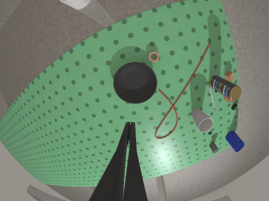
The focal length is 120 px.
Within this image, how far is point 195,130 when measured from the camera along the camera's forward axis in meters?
0.49

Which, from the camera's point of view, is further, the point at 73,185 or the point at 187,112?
the point at 73,185

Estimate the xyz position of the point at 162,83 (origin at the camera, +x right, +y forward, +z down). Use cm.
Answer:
(9.7, 40.5, -6.0)

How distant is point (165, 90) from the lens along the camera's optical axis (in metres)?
0.42

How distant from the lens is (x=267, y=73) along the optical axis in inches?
40.66

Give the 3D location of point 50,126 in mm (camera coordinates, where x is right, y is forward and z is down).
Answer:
(-423, 502, 133)

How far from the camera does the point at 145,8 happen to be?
0.87 meters

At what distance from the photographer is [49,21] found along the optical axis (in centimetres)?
87.9

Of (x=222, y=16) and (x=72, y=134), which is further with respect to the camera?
(x=72, y=134)

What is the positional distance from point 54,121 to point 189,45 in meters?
0.65

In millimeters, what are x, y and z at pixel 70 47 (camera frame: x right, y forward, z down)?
(-648, 1019, -525)

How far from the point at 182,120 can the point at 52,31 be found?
4.664ft

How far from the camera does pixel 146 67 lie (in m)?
0.36

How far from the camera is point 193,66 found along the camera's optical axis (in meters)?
0.38

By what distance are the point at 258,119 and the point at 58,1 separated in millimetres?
3506

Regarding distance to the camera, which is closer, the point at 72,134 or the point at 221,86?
the point at 221,86

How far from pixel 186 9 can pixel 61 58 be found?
1.529 ft

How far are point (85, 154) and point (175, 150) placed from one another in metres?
0.47

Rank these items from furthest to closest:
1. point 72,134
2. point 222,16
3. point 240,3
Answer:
point 240,3 > point 72,134 > point 222,16

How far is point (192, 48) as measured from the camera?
35.0cm

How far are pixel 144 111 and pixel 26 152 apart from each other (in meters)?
1.00

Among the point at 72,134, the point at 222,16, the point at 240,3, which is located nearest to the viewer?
the point at 222,16

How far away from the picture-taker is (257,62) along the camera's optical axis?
992 millimetres
